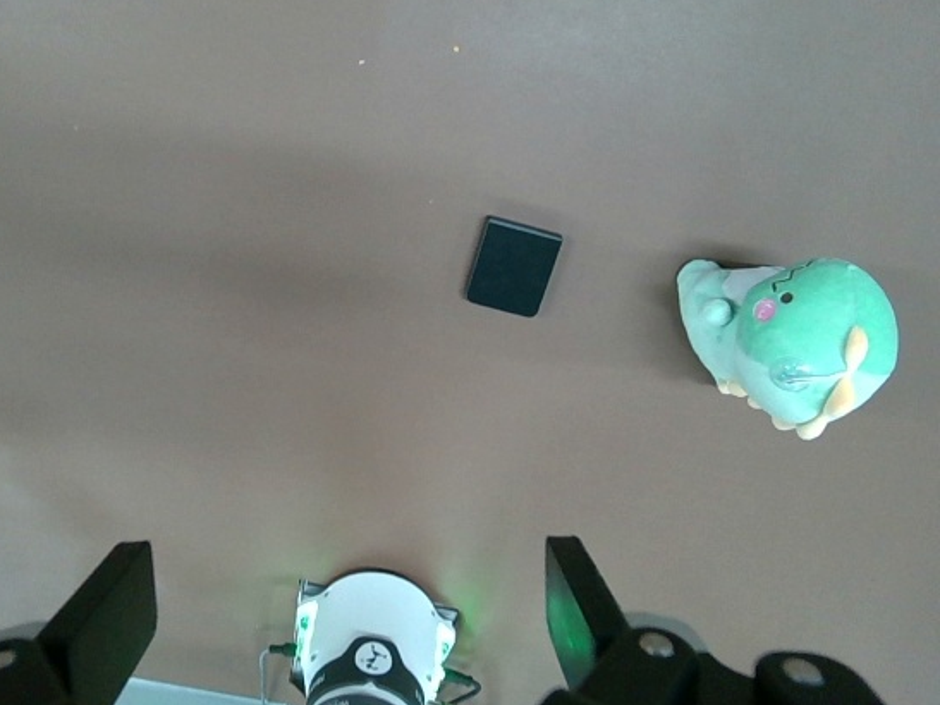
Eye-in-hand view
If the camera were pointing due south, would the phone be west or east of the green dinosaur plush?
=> east
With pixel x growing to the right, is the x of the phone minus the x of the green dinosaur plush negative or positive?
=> negative
